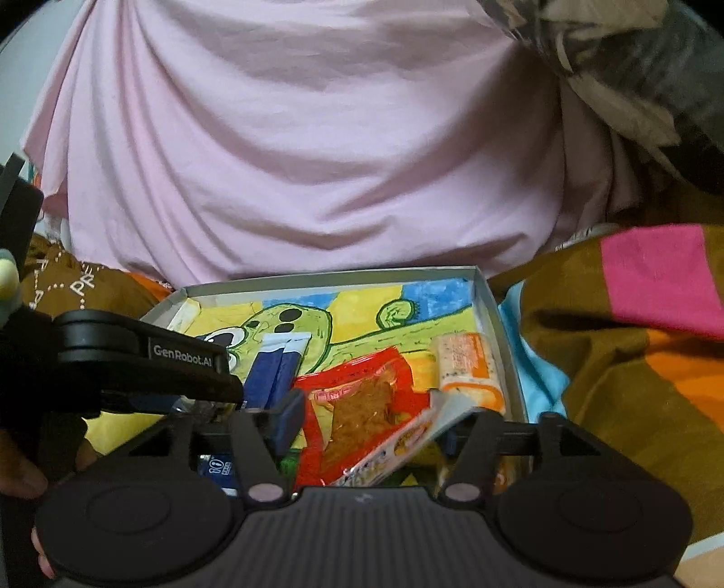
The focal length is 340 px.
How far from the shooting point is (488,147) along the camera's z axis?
348 mm

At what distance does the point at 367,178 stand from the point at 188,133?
27.1 cm

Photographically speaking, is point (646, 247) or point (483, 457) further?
point (646, 247)

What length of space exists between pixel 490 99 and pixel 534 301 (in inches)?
10.87

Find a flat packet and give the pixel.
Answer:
(362, 398)

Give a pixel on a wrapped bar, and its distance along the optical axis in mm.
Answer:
(466, 362), 187 mm

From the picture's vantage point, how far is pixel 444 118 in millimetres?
328

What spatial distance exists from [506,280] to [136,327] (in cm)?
27.7

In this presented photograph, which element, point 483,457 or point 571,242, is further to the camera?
point 571,242

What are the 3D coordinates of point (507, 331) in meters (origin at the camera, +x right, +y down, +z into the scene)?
(0.097, 0.011, 0.216)

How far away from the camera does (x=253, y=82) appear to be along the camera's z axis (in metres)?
0.349

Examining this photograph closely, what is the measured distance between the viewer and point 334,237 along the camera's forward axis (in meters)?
0.353

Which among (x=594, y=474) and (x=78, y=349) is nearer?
(x=594, y=474)

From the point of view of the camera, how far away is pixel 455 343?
21.0 centimetres

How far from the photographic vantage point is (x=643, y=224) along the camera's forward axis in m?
0.278

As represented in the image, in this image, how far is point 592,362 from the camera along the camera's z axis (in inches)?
5.99

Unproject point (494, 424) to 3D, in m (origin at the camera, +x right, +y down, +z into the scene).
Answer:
(0.037, 0.031, 0.087)

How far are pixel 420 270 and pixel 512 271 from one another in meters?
0.089

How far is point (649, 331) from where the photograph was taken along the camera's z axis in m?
0.141
